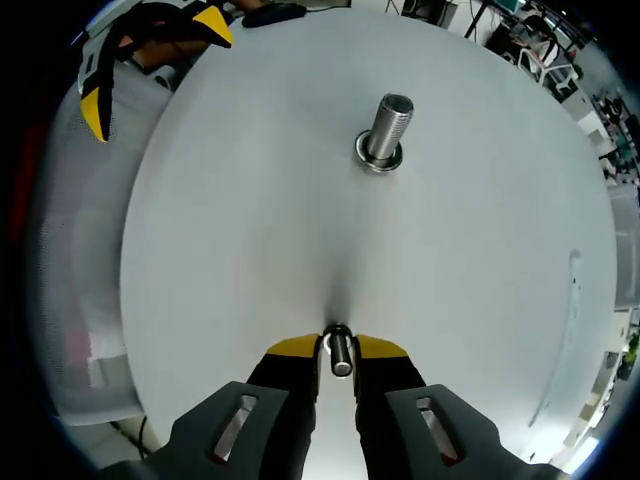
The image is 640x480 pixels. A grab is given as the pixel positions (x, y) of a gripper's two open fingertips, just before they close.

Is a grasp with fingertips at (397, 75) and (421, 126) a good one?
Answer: No

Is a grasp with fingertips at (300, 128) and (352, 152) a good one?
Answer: No

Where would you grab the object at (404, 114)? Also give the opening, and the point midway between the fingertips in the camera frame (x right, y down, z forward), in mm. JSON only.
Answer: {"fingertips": [[354, 129], [415, 140]], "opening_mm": 41, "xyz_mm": [37, -70, 120]}

